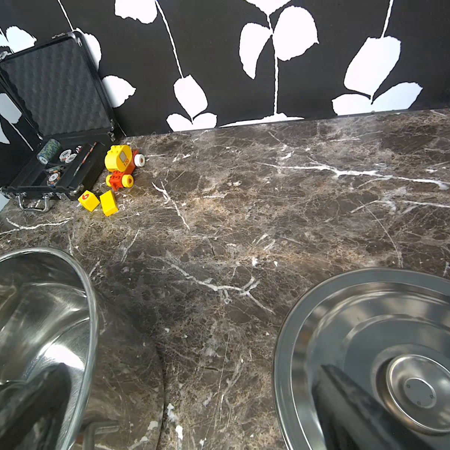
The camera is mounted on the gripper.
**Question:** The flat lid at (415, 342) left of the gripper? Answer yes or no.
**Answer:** no

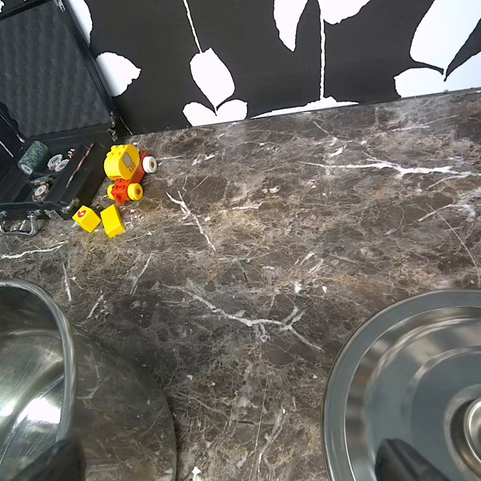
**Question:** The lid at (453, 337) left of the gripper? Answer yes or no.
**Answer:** no

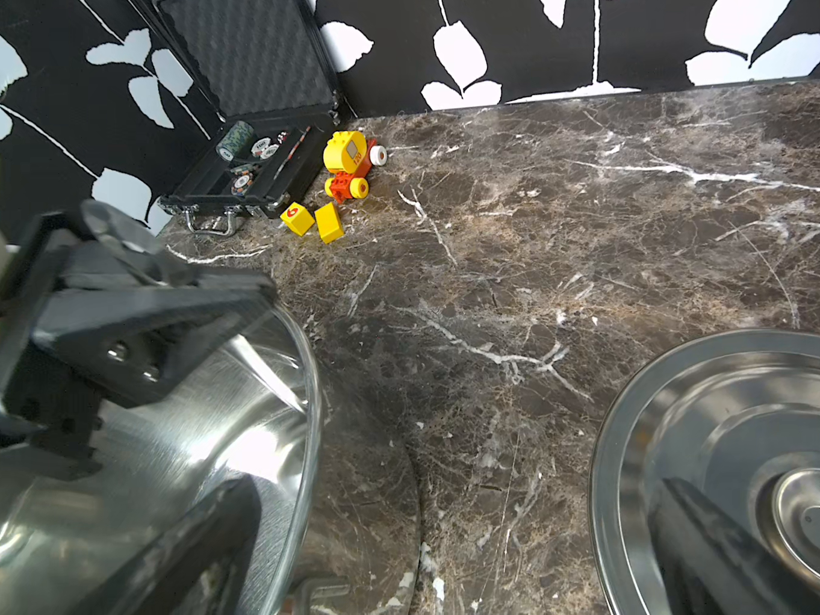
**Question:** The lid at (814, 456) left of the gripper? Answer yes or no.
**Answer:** no

